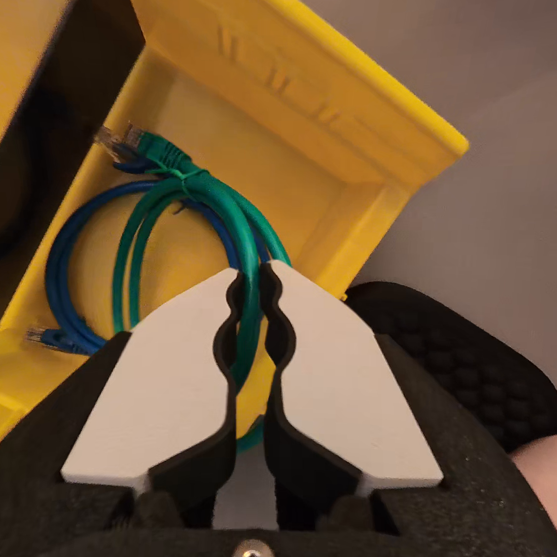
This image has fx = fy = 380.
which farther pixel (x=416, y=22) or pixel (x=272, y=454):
Pixel (x=416, y=22).
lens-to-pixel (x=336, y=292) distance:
19.3 cm.
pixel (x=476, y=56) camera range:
22.5 cm.
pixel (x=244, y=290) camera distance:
13.4 cm.
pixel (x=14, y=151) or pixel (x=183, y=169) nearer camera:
Pixel (x=14, y=151).
